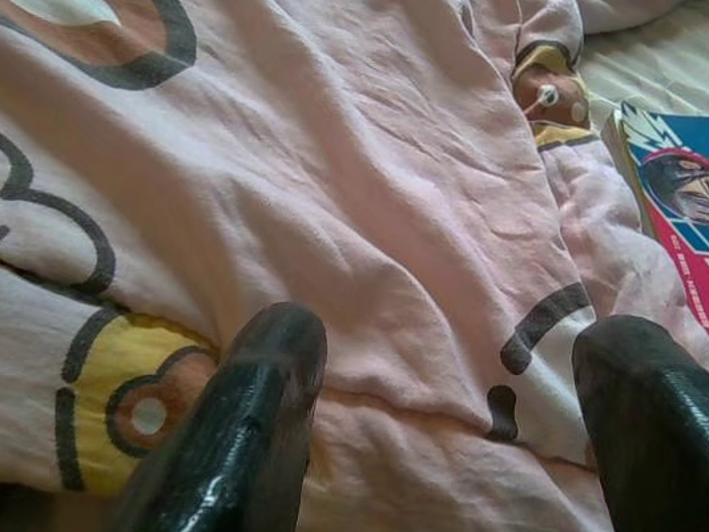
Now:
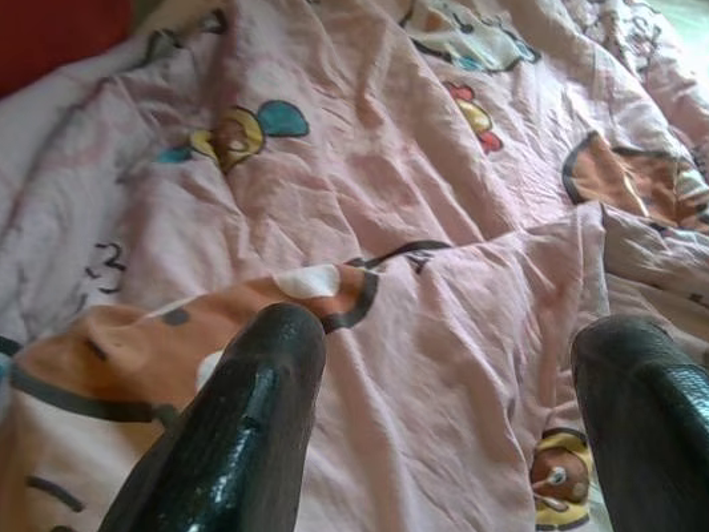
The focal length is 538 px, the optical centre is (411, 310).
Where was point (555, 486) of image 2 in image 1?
[548, 111]
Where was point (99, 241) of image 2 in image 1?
out of view
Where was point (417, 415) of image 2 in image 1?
[344, 41]
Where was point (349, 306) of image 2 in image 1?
out of view
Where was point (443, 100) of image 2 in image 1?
out of view
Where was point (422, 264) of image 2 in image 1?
out of view
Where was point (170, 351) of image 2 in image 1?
out of view
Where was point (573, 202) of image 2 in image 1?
out of view
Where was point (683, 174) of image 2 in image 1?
out of view
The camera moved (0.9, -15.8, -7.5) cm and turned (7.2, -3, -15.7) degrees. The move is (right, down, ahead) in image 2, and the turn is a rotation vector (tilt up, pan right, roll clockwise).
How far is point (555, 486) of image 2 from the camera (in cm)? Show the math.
Match in image 1: (548, 111)
Lens distortion: small
With the camera's turn undone = (548, 111) rotated by (-7.2, 3, 15.7) degrees = (612, 228)
Parallax in y = 228 - 486 = -258 px
Pixels from centre = 228 - 310 = -82 px
Depth = (focal length * move down - pixels from centre * move ahead) / parallax = (538 * (-15.8) - (-82) * (-7.5)) / (-258) = (-8500.4 - 615) / (-258) = -9115.4 / (-258) = 35.3 cm
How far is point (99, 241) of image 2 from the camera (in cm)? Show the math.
Match in image 1: out of view, so can't triangulate
Depth ≈ 39.0 cm
